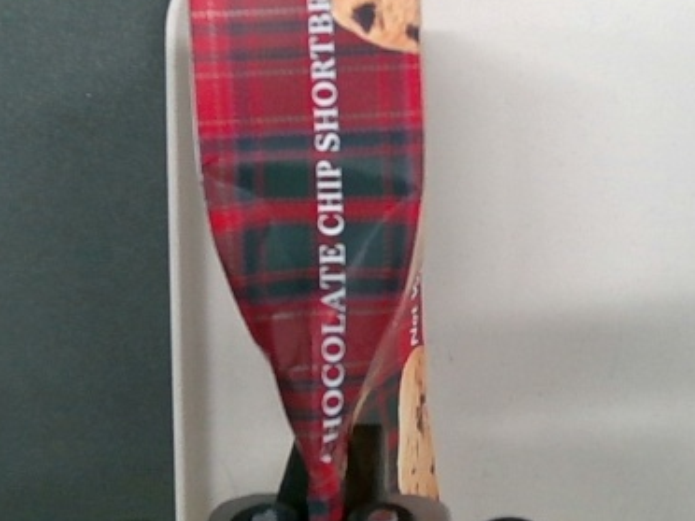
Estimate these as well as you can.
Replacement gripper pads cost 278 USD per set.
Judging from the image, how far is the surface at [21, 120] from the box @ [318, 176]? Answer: They're about 6.0in apart.
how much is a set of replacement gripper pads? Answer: A set costs 278 USD.
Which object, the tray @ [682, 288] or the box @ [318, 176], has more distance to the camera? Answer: The tray, I'd say.
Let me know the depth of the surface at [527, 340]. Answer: 9.7in.
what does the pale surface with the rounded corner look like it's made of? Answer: It looks like smooth plastic.
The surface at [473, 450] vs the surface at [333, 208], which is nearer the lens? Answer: The surface at [333, 208], it seems.
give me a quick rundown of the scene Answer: A red tartan pack of chocolate chip shortbread runs down the middle of the view, with its lower end at the black gripper fingers. Behind it is a pale, tray-like surface with a rounded corner, and a dark greenish surface shows on the left.
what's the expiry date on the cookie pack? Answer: Can't tell from this photo.
